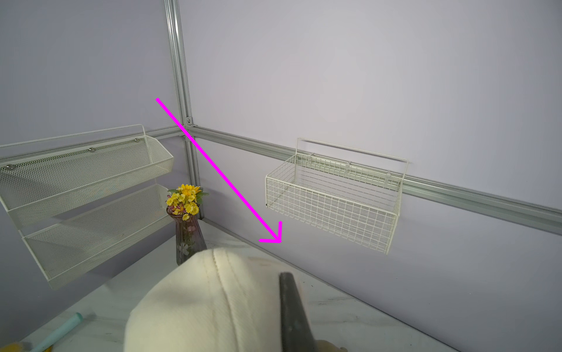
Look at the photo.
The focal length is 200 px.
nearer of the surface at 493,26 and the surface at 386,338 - the surface at 493,26
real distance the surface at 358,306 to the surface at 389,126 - 492 millimeters
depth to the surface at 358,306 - 586 millimeters
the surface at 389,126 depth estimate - 424 millimeters
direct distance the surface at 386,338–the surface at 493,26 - 653 millimeters
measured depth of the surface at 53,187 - 487 millimeters
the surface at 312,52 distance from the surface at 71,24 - 581 millimeters
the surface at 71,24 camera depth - 470 millimeters
